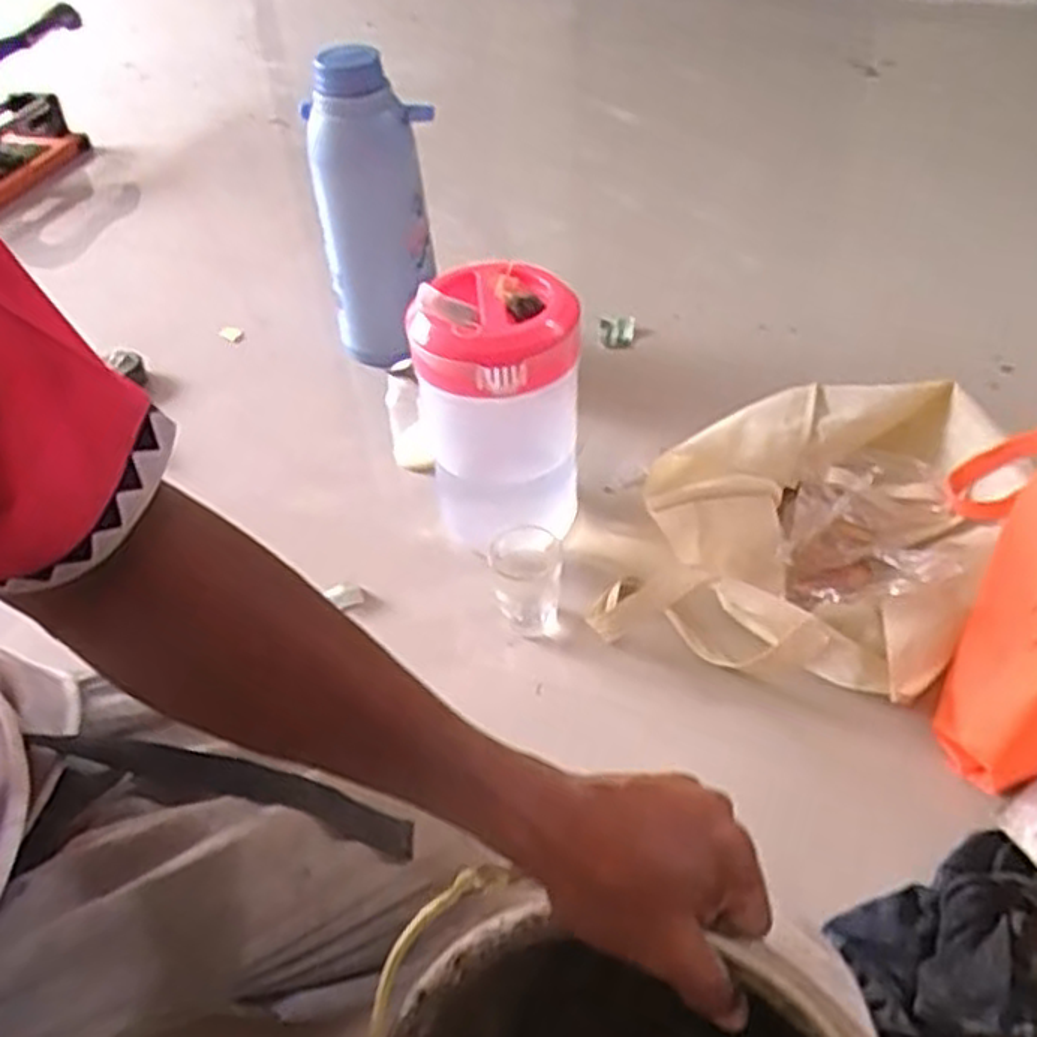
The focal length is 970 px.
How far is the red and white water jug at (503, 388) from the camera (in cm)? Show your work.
Opposite edges: (491, 260), (532, 528)
Real size ≈ 27.0 cm
Apparent size = √((532 − 491)² + (528 − 260)²) = 271 px
Depth = focal length × real size ÷ apparent size = 970 × 27.0 ÷ 271 = 96.6 cm
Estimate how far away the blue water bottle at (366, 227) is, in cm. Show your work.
Opposite edges: (354, 43), (405, 359)
Real size ≈ 39.5 cm
Apparent size = √((405 − 354)² + (359 − 43)²) = 320 px
Depth = focal length × real size ÷ apparent size = 970 × 39.5 ÷ 320 = 119.7 cm
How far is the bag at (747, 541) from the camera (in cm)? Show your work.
Opposite edges: (587, 617), (968, 615)
Real size ≈ 38.0 cm
Apparent size = √((968 − 587)² + (617 − 615)²) = 381 px
Depth = focal length × real size ÷ apparent size = 970 × 38.0 ÷ 381 = 96.7 cm
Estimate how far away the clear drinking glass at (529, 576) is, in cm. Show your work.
Opposite edges: (527, 527), (528, 638)
Real size ≈ 10.7 cm
Apparent size = √((528 − 527)² + (638 − 527)²) = 111 px
Depth = focal length × real size ÷ apparent size = 970 × 10.7 ÷ 111 = 93.5 cm
